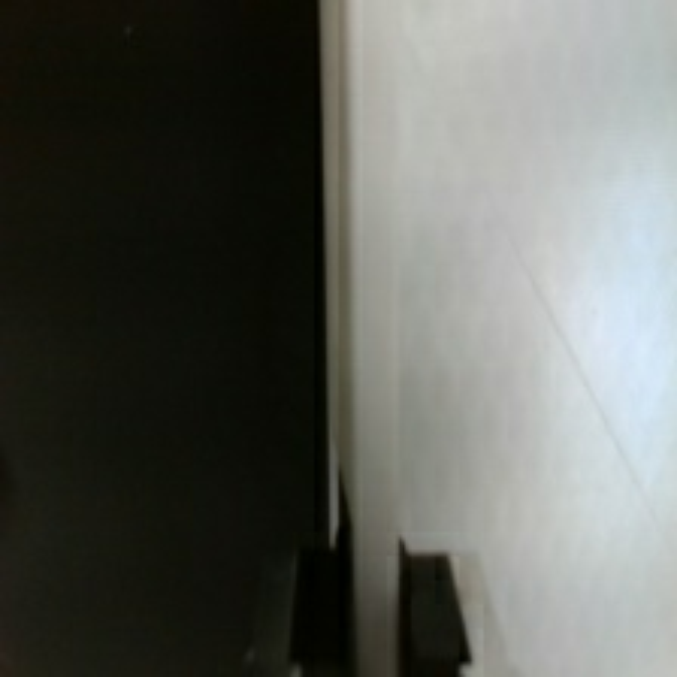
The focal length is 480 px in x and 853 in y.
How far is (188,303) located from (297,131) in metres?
0.04

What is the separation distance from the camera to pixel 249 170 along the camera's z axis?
0.12m

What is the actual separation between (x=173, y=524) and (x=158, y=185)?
52 mm

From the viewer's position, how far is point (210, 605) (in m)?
0.14

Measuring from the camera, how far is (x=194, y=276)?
124mm

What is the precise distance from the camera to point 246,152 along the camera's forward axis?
12.0 centimetres

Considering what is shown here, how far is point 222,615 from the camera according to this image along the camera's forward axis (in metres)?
0.14

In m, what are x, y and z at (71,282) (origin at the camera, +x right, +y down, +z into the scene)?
(-0.071, -0.007, 0.125)

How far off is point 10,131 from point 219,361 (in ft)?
0.20

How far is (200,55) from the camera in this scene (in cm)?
11.7

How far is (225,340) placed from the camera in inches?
4.94

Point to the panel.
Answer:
(515, 303)

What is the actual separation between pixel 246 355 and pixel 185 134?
1.36 inches

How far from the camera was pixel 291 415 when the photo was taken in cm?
12.8

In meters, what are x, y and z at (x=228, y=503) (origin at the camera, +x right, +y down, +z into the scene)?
(-0.032, 0.026, 0.131)
